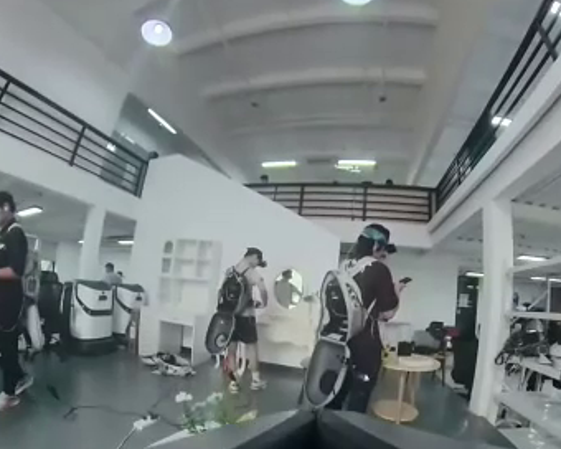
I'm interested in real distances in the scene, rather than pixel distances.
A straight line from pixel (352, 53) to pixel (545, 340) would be 8.56 m long.
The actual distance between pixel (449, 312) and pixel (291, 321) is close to 6.16 m.
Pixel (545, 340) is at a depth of 1.98 m.
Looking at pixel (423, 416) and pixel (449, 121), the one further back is pixel (449, 121).
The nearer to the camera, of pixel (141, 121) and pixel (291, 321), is pixel (291, 321).
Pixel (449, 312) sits 7.14 m from the camera.
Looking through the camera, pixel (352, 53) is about 7.12 m away.
